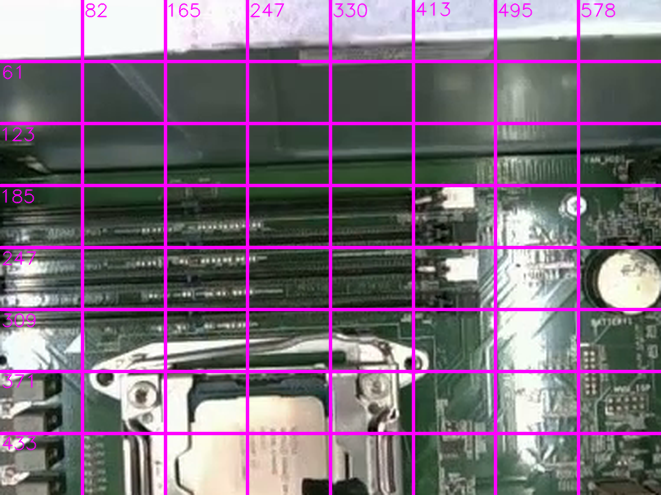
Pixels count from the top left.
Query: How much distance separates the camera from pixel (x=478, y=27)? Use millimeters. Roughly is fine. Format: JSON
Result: {"answer_mm": 64}
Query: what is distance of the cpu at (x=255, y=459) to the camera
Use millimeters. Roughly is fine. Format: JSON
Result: {"answer_mm": 202}
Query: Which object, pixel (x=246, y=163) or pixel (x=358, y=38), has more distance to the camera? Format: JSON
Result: {"answer": "pixel (x=246, y=163)"}
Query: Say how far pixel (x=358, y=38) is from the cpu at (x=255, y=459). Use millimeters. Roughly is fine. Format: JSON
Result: {"answer_mm": 163}
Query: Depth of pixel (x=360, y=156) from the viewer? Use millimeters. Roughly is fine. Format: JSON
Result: {"answer_mm": 195}
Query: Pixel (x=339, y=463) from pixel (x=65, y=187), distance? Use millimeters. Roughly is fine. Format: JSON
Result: {"answer_mm": 118}
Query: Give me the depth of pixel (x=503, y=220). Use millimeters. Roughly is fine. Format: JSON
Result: {"answer_mm": 216}
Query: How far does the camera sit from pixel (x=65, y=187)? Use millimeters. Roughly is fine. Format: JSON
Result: {"answer_mm": 207}
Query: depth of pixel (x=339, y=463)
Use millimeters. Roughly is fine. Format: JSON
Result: {"answer_mm": 204}
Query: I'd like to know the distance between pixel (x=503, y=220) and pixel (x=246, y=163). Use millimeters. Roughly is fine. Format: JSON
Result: {"answer_mm": 81}
